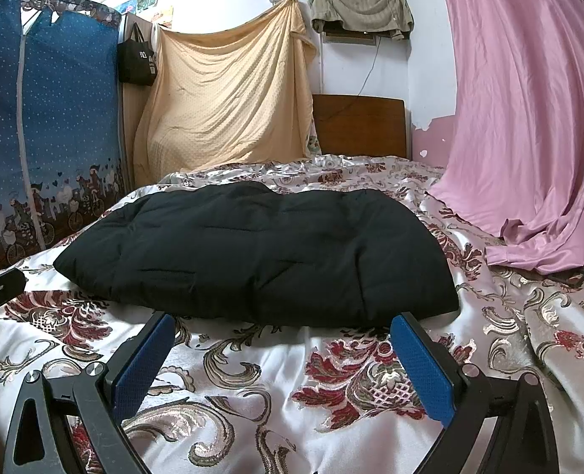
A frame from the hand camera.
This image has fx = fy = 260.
* **point (131, 67) depth from viewpoint (cm):** 110
* **measured depth of point (417, 355) (cm):** 9
* **Distance (point (318, 300), point (154, 120)) (cm):** 164
* **point (346, 164) distance from viewpoint (cm):** 151
* **point (318, 300) vs point (154, 120) farther:** point (154, 120)
